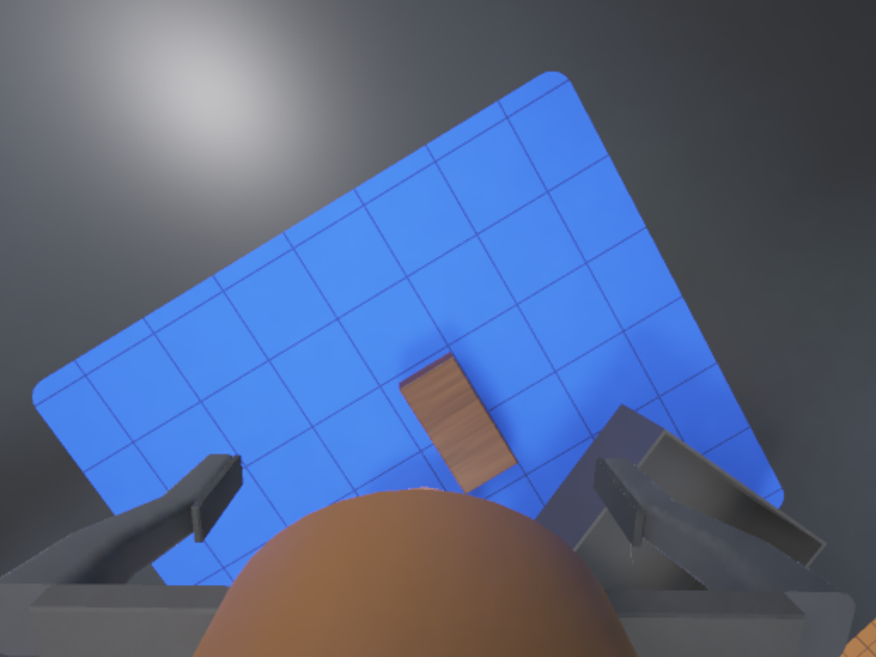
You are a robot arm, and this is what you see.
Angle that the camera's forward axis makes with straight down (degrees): 8
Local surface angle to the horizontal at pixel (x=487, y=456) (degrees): 0
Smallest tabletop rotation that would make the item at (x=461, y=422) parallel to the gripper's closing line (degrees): 58
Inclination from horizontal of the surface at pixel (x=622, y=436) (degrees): 90
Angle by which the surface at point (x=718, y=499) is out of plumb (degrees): 90
